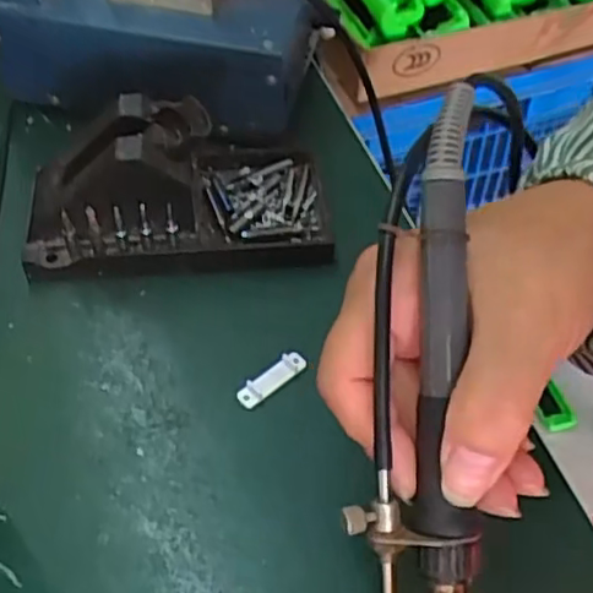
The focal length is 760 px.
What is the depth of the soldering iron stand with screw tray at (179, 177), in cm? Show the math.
Opposite edges: (31, 203), (322, 189)
Physical size ≈ 15.0 cm
Size in pixels = √((322 - 31)² + (203 - 189)²) = 291 px
Depth = focal length · physical size / size in pixels = 760 · 15.0 / 291 = 39.2 cm
